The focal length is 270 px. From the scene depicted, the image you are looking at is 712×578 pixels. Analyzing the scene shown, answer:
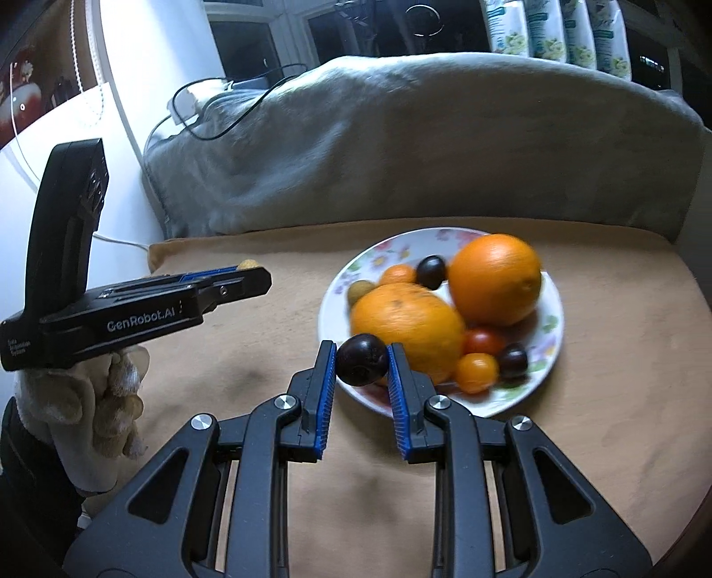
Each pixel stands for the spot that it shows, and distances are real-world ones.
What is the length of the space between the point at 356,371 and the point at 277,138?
261 mm

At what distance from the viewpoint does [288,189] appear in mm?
285

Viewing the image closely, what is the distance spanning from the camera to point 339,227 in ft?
1.018

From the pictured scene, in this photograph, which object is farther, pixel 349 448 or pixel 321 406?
pixel 349 448

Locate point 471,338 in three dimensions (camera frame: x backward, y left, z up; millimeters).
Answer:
(-159, -71, -36)

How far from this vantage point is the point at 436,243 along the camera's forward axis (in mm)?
246

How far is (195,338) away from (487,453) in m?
0.295

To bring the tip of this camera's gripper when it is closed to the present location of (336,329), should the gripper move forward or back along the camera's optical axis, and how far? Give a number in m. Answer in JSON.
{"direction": "forward", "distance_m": 0.069}

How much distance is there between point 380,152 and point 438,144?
0.183 ft

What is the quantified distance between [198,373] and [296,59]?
1.046 meters

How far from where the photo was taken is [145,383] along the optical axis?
0.734ft

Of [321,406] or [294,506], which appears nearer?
[321,406]

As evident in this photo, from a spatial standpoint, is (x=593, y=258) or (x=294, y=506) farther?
(x=593, y=258)

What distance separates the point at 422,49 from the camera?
0.759 meters

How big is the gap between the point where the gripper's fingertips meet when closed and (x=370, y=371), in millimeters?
17

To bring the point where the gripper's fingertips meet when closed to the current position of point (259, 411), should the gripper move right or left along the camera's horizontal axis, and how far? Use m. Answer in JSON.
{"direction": "left", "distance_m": 0.030}

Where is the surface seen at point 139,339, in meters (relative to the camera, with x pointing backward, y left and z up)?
(-0.085, 0.090, -0.024)

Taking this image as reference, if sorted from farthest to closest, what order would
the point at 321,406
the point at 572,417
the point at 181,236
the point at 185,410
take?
the point at 181,236, the point at 185,410, the point at 572,417, the point at 321,406

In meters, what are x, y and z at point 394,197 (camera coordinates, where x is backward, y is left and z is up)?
(-0.269, -0.037, 0.085)

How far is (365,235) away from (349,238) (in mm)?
19

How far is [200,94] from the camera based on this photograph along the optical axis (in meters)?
0.267

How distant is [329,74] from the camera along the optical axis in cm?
21.4

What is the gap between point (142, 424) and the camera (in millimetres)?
182

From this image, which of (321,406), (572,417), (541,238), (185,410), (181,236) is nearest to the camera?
(321,406)

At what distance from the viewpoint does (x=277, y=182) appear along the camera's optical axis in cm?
28.8

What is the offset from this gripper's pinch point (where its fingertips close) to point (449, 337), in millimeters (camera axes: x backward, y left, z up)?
(-9, -47, 6)

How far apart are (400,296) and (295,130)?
0.214 meters
